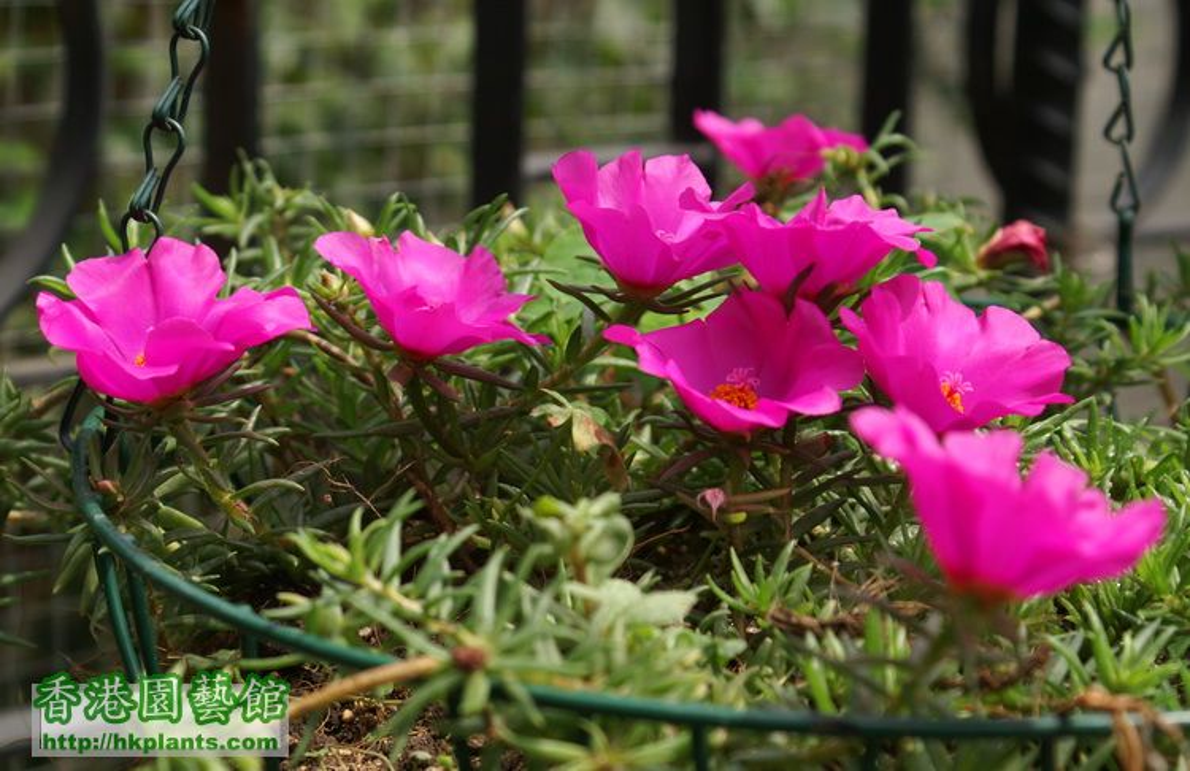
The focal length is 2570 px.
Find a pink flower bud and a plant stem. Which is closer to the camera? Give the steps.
Pink flower bud: at (1016, 246), depth ≈ 70.9 cm
Plant stem: at (365, 682), depth ≈ 45.4 cm
Compare the depths: 45.4 < 70.9
Closer to the camera: plant stem
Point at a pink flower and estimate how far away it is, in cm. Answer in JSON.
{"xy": [1006, 510], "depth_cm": 43.2}
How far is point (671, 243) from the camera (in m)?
0.544
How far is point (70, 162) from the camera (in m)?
0.944
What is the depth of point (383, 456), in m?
0.609
